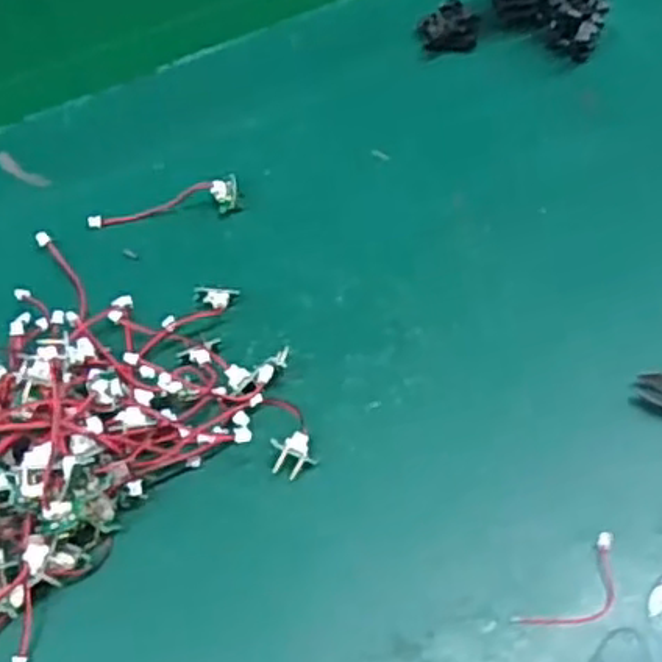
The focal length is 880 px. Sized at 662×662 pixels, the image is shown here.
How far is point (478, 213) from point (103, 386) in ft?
0.55

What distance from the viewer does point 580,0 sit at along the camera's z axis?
40.2cm

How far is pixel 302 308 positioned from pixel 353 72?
0.13 meters

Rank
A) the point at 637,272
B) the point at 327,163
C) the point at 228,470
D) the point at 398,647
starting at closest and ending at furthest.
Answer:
1. the point at 398,647
2. the point at 228,470
3. the point at 637,272
4. the point at 327,163

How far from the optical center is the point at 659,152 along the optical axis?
15.20 inches

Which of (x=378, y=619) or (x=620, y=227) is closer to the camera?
(x=378, y=619)

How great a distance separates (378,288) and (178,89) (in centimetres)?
14.4

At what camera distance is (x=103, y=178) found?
1.264 ft

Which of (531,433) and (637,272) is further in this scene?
(637,272)

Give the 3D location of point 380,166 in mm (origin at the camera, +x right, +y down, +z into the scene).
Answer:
(22, -72, 385)

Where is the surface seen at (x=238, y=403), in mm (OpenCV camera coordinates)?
(-33, 26, 317)

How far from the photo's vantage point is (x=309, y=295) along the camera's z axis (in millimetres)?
352

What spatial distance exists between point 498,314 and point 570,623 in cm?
12.0

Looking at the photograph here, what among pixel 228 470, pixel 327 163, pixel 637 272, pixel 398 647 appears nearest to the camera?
pixel 398 647

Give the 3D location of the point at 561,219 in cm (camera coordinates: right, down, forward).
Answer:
(9.6, -4.7, 36.5)

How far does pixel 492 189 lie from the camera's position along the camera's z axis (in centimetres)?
37.4

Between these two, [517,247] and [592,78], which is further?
[592,78]

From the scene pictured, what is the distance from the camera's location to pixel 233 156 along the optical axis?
0.39m

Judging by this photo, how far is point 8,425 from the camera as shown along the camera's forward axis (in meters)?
0.30

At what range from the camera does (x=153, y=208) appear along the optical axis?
0.38 m

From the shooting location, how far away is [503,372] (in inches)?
12.83

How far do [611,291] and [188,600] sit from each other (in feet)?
0.65

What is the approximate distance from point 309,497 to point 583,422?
0.10m
